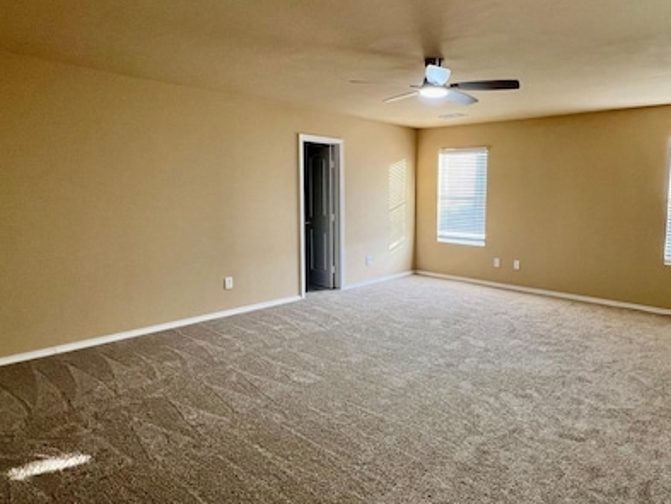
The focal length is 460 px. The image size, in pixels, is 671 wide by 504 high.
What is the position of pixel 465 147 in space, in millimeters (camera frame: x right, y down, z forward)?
(2054, -1630, 6905)

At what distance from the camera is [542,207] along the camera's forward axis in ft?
19.8

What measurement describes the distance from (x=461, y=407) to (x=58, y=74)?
4229mm

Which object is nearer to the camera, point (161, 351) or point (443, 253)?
point (161, 351)

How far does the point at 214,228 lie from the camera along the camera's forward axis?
17.7ft

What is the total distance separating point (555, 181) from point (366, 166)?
8.90 feet

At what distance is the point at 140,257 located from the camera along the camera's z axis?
4.88 meters

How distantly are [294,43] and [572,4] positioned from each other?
1.86 metres

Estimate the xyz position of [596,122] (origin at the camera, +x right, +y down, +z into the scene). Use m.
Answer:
(3.33, -1.66, 5.36)

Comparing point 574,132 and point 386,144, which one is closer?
point 574,132

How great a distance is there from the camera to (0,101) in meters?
4.06

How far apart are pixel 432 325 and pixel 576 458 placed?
2.55 meters

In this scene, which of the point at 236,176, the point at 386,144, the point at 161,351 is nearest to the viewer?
the point at 161,351

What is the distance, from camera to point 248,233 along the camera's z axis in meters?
5.69

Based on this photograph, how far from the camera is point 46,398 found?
11.7ft

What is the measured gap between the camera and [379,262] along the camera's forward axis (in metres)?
7.29

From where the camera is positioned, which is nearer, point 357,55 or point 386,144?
point 357,55

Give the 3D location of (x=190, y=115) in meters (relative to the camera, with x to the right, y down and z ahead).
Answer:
(-1.45, -1.43, 5.08)

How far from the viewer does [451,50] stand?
3252 mm

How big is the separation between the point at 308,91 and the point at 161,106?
1441mm

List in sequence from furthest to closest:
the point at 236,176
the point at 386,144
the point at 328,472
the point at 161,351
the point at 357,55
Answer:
the point at 386,144 → the point at 236,176 → the point at 161,351 → the point at 357,55 → the point at 328,472

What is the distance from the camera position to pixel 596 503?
2.04 meters

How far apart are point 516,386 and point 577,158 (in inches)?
145
